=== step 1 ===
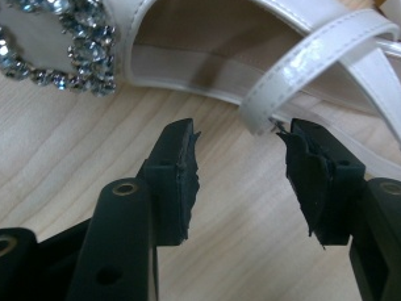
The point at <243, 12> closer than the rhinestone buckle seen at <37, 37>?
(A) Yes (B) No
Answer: (B)
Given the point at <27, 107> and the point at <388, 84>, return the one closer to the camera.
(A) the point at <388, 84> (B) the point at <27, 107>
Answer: (A)
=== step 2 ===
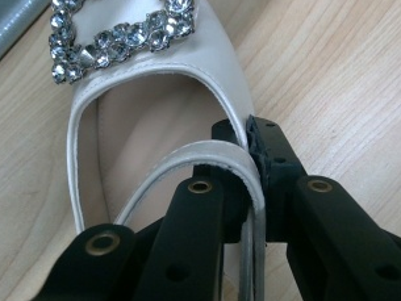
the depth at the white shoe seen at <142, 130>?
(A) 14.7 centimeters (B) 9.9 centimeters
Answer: (A)
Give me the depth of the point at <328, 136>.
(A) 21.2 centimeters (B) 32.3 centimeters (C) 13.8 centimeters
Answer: (C)
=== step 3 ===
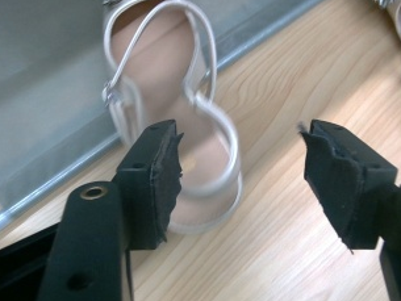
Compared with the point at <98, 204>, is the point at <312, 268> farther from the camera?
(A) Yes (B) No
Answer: (A)
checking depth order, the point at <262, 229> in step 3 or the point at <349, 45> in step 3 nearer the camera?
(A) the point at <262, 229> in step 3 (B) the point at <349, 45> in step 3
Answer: (A)
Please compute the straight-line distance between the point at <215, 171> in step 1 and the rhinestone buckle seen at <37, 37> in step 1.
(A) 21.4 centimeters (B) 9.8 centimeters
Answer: (B)
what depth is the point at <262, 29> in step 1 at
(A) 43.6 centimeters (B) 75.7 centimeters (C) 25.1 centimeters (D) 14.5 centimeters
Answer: (D)
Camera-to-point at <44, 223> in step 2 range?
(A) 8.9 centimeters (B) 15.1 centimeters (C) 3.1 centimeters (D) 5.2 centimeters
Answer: (B)
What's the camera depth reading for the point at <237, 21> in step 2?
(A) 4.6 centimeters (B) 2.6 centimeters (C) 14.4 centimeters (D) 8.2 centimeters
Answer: (C)
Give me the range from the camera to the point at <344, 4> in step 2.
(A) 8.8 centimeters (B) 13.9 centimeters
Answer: (B)
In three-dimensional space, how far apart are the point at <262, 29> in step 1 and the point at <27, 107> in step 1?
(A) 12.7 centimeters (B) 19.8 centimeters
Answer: (A)
